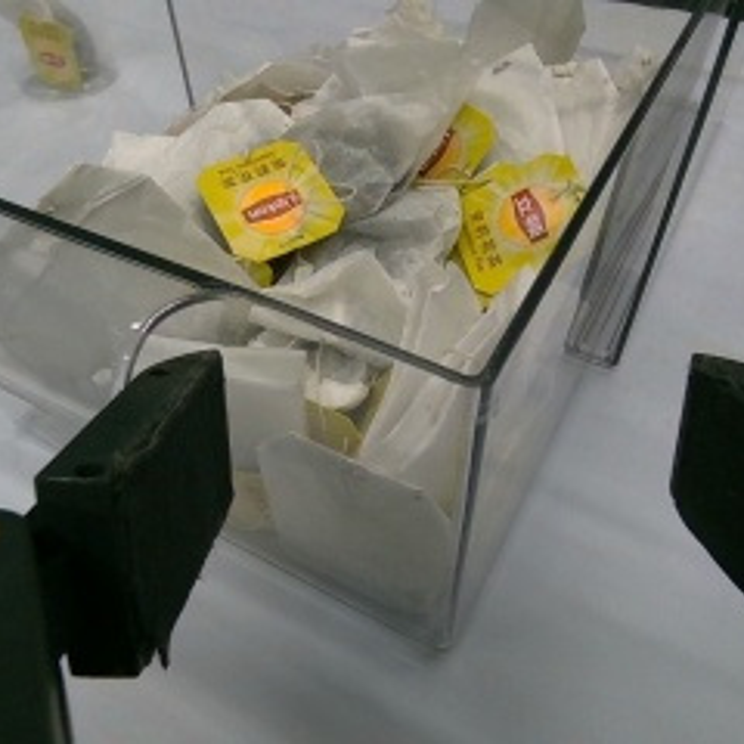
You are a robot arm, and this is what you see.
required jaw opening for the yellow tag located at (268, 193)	3 cm
